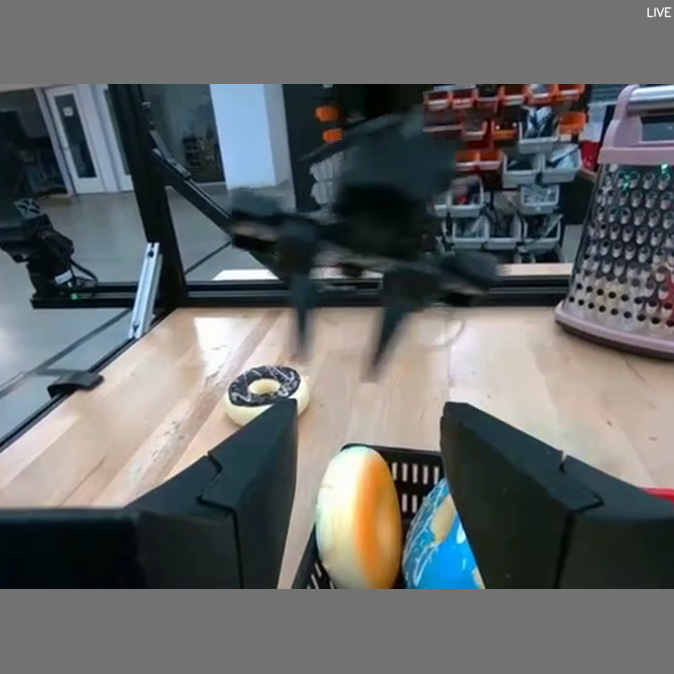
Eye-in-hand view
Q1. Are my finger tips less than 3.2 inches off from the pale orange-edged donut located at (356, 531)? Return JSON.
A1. {"result": false}

